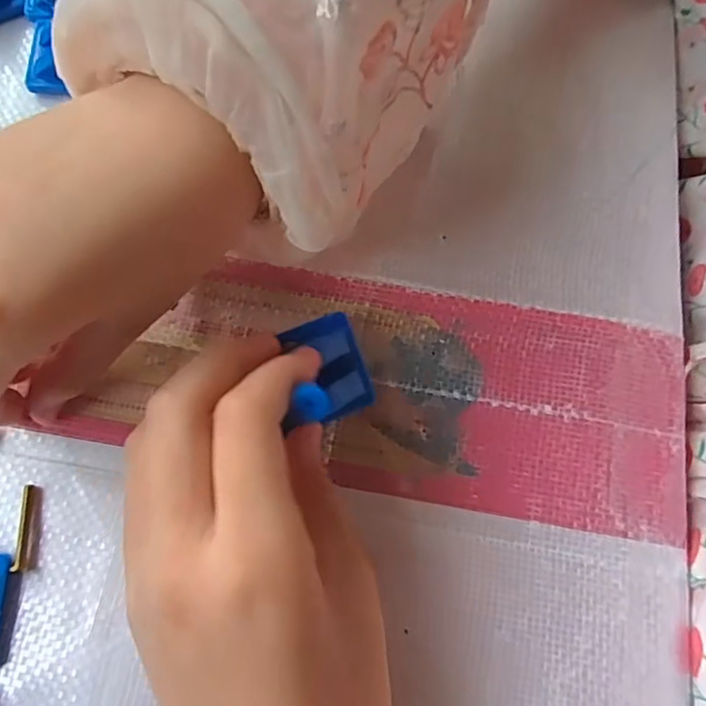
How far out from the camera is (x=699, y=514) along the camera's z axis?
22.0 cm

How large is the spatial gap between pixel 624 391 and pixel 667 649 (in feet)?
0.271

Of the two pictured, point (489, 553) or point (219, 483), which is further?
point (489, 553)

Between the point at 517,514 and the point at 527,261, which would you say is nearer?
the point at 517,514

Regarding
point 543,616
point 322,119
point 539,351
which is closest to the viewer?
point 322,119

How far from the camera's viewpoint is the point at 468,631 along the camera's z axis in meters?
0.192

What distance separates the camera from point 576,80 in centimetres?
26.5

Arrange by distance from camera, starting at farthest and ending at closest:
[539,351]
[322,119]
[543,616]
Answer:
[539,351] → [543,616] → [322,119]

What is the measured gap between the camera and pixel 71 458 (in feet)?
0.609

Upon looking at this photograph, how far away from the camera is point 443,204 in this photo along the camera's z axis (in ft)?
0.750

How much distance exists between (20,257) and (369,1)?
100mm

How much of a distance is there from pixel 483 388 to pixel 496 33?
0.533ft

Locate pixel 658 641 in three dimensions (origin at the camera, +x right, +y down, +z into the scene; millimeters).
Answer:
(95, 91, 202)

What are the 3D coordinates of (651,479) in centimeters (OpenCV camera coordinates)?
(10.0, 4.2, 21.3)

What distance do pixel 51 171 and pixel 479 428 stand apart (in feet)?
0.514

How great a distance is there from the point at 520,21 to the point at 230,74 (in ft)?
0.630

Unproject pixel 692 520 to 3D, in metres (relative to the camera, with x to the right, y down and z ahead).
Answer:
(0.116, 0.057, 0.220)

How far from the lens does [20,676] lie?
0.169 metres

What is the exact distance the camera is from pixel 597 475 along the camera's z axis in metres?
0.208

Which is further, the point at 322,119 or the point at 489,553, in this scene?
the point at 489,553

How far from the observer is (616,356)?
0.220 m

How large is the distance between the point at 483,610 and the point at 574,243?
0.139 metres

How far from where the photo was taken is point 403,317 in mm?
213
